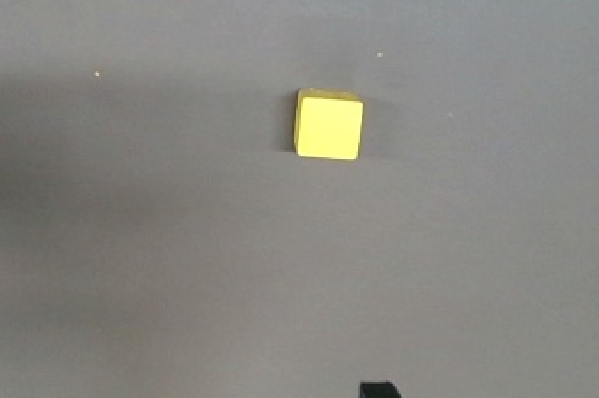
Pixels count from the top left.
1. Say the depth of the block. [centimetres]
55.6
2. gripper aperture needed for the block? [centimetres]
5.4
